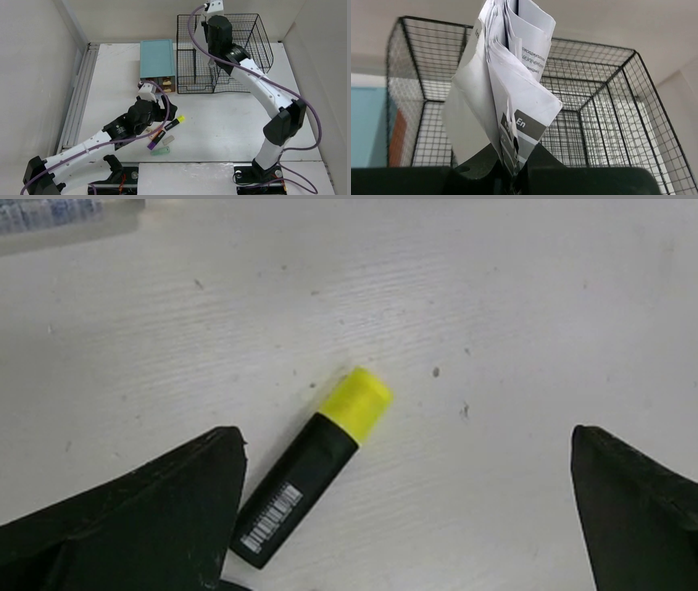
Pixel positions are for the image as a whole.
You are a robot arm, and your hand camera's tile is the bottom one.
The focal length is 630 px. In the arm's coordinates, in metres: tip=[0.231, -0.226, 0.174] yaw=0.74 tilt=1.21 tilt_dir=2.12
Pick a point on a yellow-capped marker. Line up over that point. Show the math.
Yellow-capped marker: pixel (310, 467)
Where the gripper would land: (264, 491)
Offset right in the image ≈ 0.019 m
Offset up in the image ≈ 0.011 m
Image right, in the arm's axes = (cos(yaw), sin(yaw)) = (cos(0.74), sin(0.74)) = (0.738, 0.674)
Image up, in the arm's axes = (-sin(yaw), cos(yaw)) = (-0.674, 0.738)
Move = offset right × image right + offset up × image up = 0.019 × (0.738, 0.674) + 0.011 × (-0.674, 0.738) = (0.007, 0.021) m
Goal = tip + move = (0.231, -0.226) + (0.007, 0.021) = (0.238, -0.205) m
Length of the move = √(0.007² + 0.021²) = 0.022 m
Lined up to begin with (within 0.02 m)? 0.022 ≥ 0.02, so no
